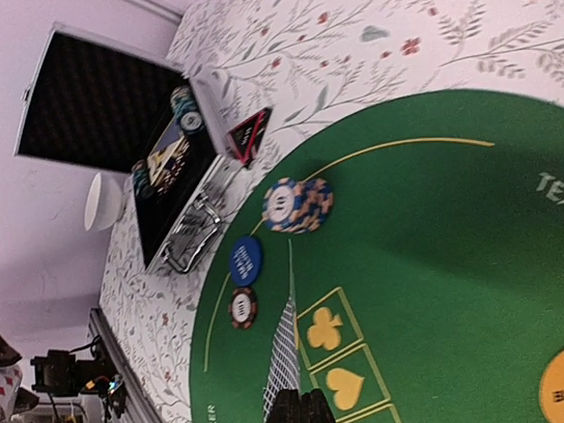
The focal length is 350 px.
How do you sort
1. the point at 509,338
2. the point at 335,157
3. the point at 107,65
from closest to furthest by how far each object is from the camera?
the point at 509,338, the point at 335,157, the point at 107,65

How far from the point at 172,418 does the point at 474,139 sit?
453mm

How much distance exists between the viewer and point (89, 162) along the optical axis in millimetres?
511

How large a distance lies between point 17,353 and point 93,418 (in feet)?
1.99

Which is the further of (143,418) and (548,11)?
(143,418)

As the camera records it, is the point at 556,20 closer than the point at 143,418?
Yes

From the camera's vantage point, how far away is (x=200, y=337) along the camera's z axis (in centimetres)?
36.6

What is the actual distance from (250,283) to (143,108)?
1.114 feet

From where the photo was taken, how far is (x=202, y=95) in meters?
0.43

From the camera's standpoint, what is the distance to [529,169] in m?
0.16

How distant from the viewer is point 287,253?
0.964 feet

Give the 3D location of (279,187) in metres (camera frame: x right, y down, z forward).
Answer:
(-0.002, -0.019, 0.271)

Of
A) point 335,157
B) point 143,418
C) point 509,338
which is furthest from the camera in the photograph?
point 143,418

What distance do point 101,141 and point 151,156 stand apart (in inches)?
3.56

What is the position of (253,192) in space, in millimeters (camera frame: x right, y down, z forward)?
(-28, -19, 346)

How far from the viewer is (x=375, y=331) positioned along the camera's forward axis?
21.7 centimetres

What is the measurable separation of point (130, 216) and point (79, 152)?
178mm

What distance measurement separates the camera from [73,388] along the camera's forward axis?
1.651 ft

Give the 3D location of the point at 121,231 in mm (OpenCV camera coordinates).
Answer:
(-319, 38, 655)

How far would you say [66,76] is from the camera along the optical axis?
1.286 ft

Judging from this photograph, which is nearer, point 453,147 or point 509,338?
point 509,338

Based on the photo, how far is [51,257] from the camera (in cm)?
68.4

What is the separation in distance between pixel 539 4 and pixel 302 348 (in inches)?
12.14
